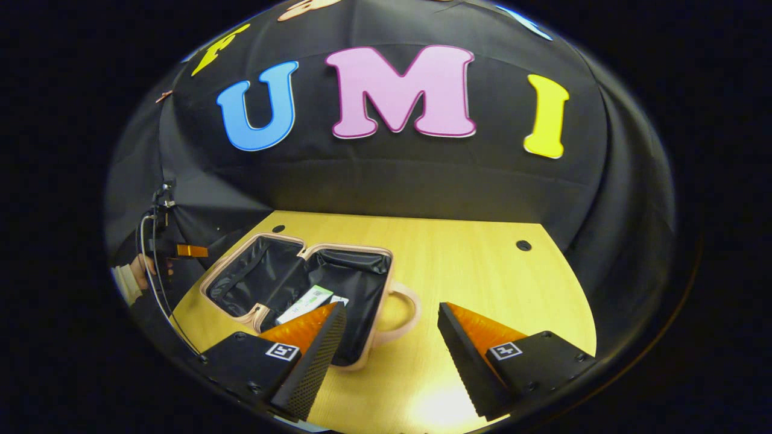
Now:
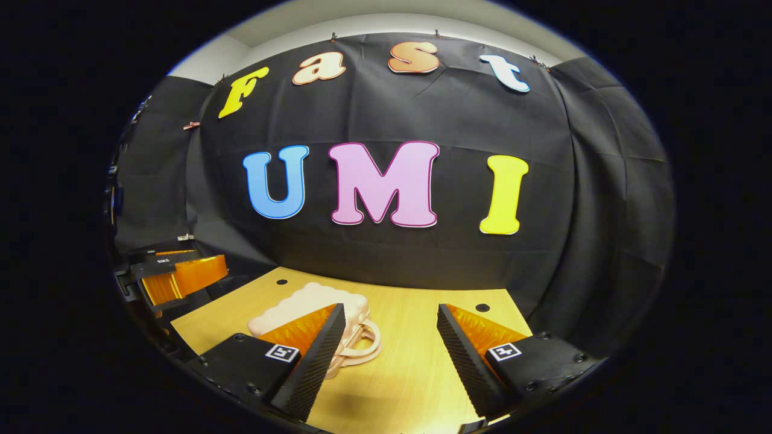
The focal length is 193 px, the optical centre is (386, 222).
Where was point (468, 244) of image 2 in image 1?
[511, 163]
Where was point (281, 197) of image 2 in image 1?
[265, 122]
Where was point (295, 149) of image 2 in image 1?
[280, 67]
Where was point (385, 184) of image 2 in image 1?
[405, 87]
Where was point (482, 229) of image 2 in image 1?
[527, 147]
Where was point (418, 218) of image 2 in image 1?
[452, 126]
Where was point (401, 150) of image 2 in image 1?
[425, 52]
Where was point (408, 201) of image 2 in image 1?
[437, 104]
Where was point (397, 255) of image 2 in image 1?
[424, 177]
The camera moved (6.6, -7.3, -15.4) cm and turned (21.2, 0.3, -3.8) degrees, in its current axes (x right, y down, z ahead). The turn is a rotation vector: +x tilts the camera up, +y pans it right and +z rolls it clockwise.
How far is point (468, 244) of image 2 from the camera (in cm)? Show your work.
Match in image 1: (511, 163)
Lens distortion: too large to triangulate
Depth: about 63.3 cm
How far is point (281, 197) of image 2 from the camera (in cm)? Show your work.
Match in image 1: (265, 122)
Lens distortion: too large to triangulate
Depth: about 63.1 cm
